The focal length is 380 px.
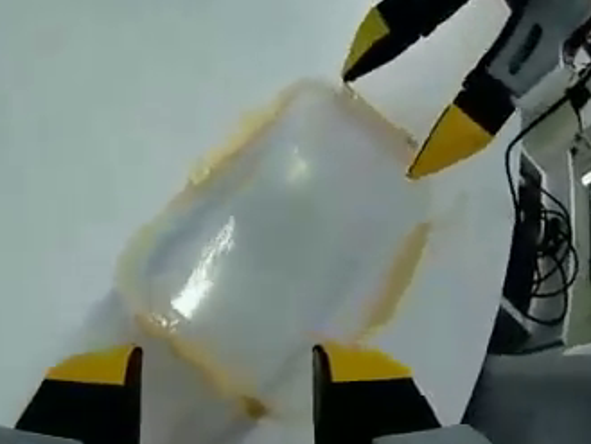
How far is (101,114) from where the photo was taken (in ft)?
0.751

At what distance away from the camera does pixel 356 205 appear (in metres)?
0.284

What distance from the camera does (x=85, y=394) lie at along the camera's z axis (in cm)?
7.8

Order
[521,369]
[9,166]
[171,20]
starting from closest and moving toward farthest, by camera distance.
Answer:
1. [9,166]
2. [521,369]
3. [171,20]

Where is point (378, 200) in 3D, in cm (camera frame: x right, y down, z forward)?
(6.5, -1.6, 29.5)

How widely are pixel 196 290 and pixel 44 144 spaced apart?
0.137m

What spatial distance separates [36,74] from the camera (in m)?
0.217

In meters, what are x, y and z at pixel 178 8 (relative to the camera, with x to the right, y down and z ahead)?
(-0.103, -0.193, 0.295)

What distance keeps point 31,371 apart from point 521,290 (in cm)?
55.1

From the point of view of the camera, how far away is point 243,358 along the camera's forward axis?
211mm

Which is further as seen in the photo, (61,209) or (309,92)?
(309,92)

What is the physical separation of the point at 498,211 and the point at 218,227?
11.31 inches

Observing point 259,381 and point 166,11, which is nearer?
point 259,381

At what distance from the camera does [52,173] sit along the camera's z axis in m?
0.201

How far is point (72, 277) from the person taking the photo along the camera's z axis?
187 millimetres

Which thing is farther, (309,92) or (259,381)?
(309,92)

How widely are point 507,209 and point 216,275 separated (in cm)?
31.3

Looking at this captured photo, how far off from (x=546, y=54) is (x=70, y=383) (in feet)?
0.693

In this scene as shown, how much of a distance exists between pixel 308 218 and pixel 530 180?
1.714 feet

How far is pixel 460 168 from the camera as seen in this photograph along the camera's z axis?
35.6 cm

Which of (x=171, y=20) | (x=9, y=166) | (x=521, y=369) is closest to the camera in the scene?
(x=9, y=166)

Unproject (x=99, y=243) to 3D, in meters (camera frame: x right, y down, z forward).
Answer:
(-0.112, 0.015, 0.200)

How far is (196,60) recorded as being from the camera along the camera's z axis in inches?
10.95
